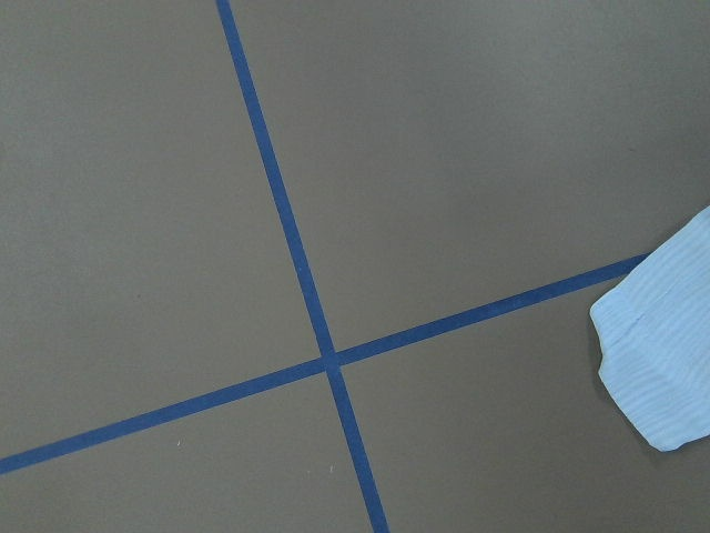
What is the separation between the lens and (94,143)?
38.0cm

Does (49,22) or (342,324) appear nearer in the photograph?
(342,324)

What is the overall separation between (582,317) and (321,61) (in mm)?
265

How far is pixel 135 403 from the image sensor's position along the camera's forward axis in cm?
34.9

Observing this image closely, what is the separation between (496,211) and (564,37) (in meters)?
0.148

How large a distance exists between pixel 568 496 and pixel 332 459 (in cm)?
15.6

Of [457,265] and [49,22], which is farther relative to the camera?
[49,22]

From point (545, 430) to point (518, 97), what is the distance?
238 millimetres

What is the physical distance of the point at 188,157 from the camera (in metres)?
0.377

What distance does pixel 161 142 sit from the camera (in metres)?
0.379

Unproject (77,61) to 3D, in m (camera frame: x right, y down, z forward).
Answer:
(-0.212, -0.158, 0.391)

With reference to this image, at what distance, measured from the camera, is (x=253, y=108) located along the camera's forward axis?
38.3 cm

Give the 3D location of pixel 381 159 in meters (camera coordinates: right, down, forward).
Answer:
(0.019, -0.080, 0.375)

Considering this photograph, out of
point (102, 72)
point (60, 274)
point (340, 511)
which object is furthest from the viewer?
point (102, 72)

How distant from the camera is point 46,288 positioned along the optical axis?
1.189ft

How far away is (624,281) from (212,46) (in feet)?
1.131

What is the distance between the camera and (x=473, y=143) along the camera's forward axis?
1.236ft

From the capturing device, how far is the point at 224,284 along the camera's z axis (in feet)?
1.186

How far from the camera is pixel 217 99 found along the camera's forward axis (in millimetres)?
385

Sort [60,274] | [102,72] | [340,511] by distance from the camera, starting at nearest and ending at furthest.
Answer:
[340,511]
[60,274]
[102,72]

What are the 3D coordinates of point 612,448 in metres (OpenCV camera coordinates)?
(0.170, 0.118, 0.340)

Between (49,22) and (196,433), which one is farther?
(49,22)

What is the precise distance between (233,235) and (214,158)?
6.0cm
